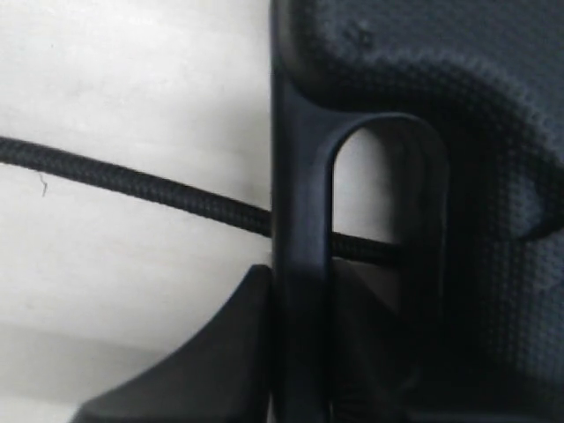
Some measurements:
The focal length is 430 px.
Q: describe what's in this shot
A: A close-up of a dark textured object with a smooth upright bar and a rounded opening, with a black braided cord running behind the bar over a pale surface.
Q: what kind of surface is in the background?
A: It's a pale, off-white surface with faint marks on it.
Q: Quick one: depth of the spot seen at (300, 176)?
A: 9.4 centimetres
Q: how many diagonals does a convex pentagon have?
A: A convex pentagon has five diagonals.
Q: I'm checking: point (389, 101) further than 5.7 centimetres from the camera?
A: yes
Q: Of point (106, 238) and the bar seen at (304, 274), which one is farther from the camera?
A: point (106, 238)
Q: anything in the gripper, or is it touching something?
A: Can't tell from this view
